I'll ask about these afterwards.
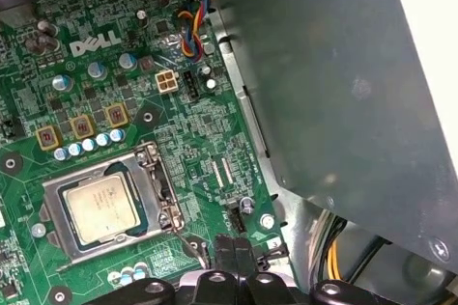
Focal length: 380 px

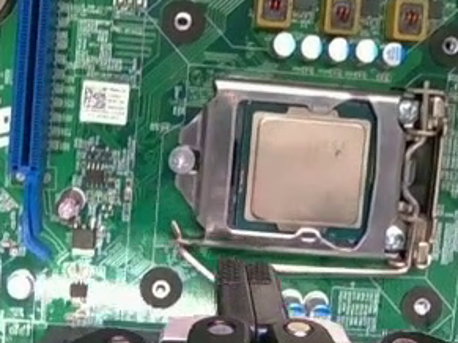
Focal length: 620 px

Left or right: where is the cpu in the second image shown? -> right
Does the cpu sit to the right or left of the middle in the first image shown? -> left
